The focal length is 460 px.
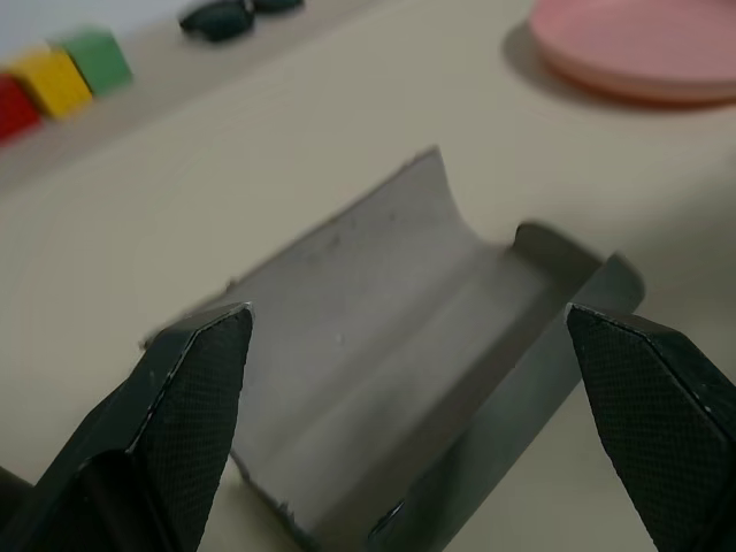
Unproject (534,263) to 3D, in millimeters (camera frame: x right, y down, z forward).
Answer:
(75, -6, 206)

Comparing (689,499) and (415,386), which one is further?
(415,386)

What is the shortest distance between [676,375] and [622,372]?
0.046 feet

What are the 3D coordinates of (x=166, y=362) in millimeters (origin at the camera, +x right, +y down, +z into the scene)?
(-30, 13, 68)

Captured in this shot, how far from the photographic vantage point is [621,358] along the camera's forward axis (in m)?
0.082

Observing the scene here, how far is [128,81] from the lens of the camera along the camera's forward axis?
41.1 cm

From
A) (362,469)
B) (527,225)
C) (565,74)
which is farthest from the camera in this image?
(565,74)

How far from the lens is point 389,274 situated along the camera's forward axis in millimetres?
210

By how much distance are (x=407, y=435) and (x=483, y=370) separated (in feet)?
0.128

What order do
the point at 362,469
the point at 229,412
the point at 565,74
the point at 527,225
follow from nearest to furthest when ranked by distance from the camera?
the point at 229,412 → the point at 362,469 → the point at 527,225 → the point at 565,74

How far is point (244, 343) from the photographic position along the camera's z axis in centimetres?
9.7

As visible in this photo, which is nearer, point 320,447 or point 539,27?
point 320,447

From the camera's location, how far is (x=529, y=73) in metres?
0.329

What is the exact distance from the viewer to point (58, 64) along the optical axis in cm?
36.0

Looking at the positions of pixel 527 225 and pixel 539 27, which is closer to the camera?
pixel 527 225

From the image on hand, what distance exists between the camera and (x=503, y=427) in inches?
5.39

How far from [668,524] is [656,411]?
1.7 cm

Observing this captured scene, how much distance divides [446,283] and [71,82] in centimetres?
36.6

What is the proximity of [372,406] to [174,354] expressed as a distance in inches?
4.47

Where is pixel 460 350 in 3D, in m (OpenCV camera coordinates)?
(0.037, 0.029, 0.184)

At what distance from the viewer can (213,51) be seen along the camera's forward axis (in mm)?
440

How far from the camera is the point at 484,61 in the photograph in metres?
0.350

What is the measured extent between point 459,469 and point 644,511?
0.183ft
